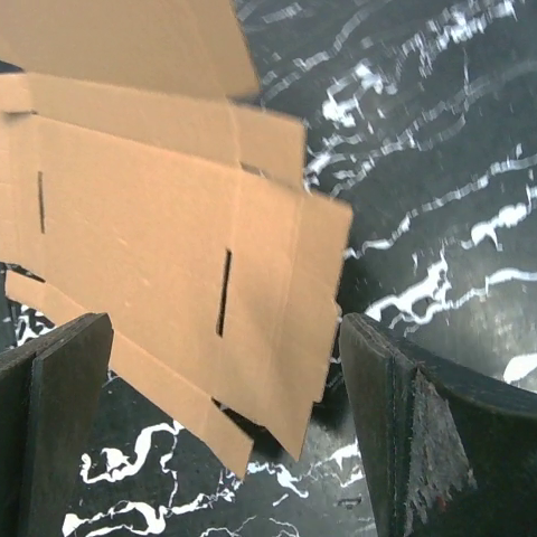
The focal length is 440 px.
Distance from the fingertips to the cardboard located at 147,192: one hundred twenty-eight millimetres.
